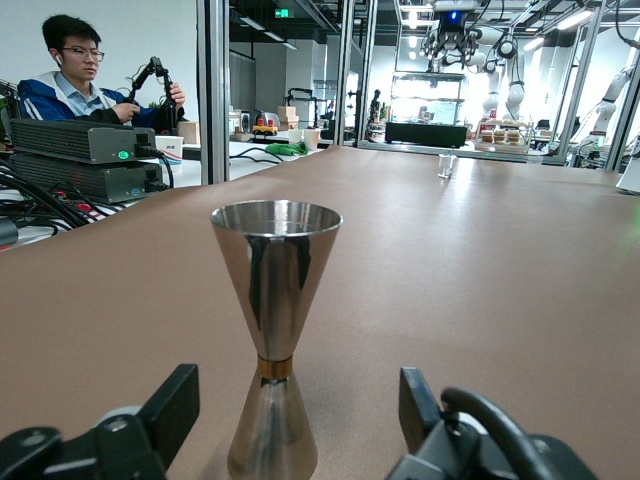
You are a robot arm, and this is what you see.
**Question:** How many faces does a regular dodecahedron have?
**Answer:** Twelve faces

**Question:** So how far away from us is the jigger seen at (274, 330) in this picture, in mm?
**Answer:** 146

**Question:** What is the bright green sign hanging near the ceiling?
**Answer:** An exit sign

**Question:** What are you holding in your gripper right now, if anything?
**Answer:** Nothing

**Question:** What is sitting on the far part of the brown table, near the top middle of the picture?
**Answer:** A small clear cup

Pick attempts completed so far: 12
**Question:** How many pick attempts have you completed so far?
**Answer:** I have completed 12 pick attempts so far.

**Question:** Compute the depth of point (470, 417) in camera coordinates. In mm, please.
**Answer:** 113

